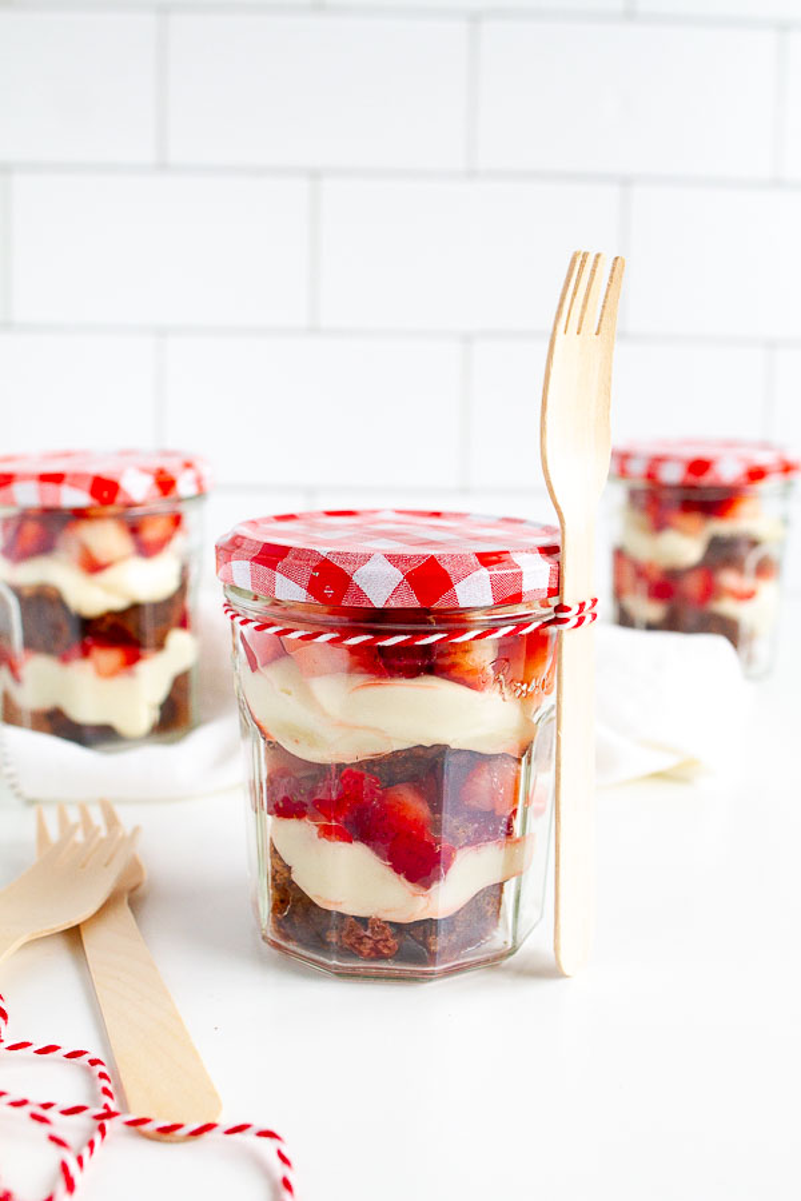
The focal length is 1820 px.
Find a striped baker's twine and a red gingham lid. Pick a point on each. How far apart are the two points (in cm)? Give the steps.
Striped baker's twine: pixel (429, 639), depth ≈ 41.4 cm
Red gingham lid: pixel (393, 559), depth ≈ 41.0 cm
Offset in the image plane ≈ 2.0 cm
Depth offset = 41.4 - 41.0 = 0.4 cm
Straight-line distance = √(offset in the image plane² + depth offset²) = √(2.0² + 0.4²) = 2.0 cm
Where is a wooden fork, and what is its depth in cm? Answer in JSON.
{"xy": [577, 577], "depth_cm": 42.9}
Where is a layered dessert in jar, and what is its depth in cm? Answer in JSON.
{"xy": [394, 730], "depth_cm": 41.7}
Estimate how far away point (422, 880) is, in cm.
42.6
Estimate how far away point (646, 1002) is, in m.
0.431
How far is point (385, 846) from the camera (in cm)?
42.4
